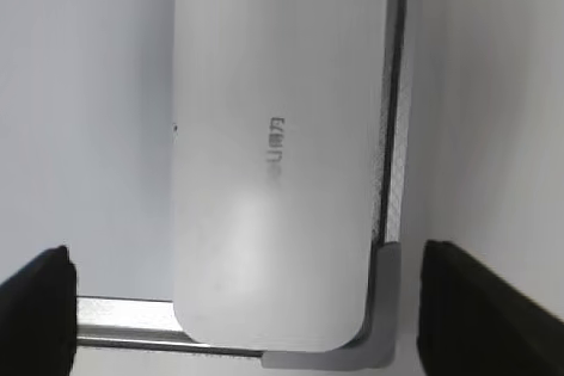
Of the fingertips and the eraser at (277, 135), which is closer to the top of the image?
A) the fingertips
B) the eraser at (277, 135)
B)
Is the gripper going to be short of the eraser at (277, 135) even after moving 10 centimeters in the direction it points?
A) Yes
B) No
B)
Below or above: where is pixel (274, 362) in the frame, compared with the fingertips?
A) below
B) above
A)
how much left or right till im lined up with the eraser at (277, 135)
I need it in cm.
right: 1.1 centimeters
